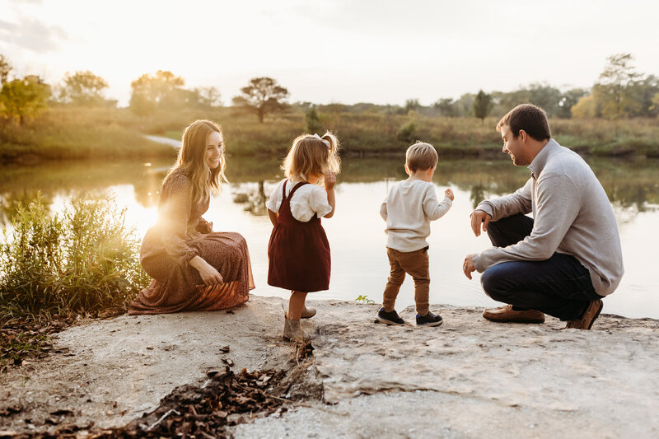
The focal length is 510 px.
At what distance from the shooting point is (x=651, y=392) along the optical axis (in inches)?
84.5

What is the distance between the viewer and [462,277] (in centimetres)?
600

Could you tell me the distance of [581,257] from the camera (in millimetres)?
3104

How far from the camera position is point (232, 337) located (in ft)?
10.6

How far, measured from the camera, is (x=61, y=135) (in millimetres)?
28188

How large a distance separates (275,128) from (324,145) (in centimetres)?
3145

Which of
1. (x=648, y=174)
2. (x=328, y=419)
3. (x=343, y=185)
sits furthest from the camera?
(x=648, y=174)

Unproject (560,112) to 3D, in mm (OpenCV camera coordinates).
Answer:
(25195, -11677, 55844)

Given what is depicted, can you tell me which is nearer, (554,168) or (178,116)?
(554,168)

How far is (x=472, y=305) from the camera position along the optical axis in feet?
15.6

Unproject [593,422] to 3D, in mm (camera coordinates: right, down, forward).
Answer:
(985, 759, 1911)

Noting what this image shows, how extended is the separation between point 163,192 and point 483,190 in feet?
40.8

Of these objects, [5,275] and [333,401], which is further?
[5,275]

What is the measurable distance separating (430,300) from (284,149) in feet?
88.4

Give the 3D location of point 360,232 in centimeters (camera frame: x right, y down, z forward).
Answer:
(53, 23, 877)

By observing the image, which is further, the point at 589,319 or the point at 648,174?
the point at 648,174

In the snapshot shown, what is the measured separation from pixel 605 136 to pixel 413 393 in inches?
1368

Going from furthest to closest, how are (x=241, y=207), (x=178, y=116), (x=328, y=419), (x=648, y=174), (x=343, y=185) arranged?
(x=178, y=116), (x=648, y=174), (x=343, y=185), (x=241, y=207), (x=328, y=419)

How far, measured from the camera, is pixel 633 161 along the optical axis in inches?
1101

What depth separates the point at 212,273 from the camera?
3521 millimetres

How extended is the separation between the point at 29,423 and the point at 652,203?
45.9ft

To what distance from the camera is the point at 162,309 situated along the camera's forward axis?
3703 millimetres

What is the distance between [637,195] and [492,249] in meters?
13.0
